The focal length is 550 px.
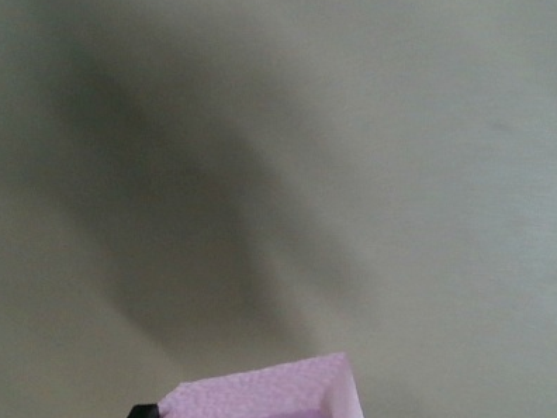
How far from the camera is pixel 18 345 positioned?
0.311 m

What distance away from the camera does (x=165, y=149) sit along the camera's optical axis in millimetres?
280

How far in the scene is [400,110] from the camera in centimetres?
25.7

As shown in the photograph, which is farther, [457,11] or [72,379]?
[72,379]

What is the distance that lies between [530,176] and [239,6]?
0.159m

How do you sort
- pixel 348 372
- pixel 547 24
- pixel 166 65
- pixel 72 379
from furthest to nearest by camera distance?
pixel 72 379 → pixel 166 65 → pixel 547 24 → pixel 348 372

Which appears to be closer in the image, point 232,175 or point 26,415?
point 232,175

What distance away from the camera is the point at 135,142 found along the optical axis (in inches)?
11.12

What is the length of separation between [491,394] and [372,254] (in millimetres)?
92

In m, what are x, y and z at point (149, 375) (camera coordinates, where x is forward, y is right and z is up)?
(0.298, -0.071, -0.092)

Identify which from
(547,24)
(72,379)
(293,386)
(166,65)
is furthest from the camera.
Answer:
(72,379)

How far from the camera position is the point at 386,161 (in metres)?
0.261

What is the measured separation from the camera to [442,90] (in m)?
0.253

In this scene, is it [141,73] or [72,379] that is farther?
[72,379]

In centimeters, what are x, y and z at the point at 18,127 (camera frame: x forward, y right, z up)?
(29.4, -14.0, 4.4)

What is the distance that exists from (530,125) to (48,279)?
261 millimetres

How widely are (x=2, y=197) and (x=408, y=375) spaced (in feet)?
0.783

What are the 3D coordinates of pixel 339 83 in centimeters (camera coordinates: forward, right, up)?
(26.1, 2.9, 5.9)

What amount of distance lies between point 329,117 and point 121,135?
0.354 feet

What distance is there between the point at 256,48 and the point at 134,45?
0.063 metres

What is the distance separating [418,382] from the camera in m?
0.272

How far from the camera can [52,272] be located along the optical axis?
0.301 metres

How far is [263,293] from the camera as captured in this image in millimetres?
280
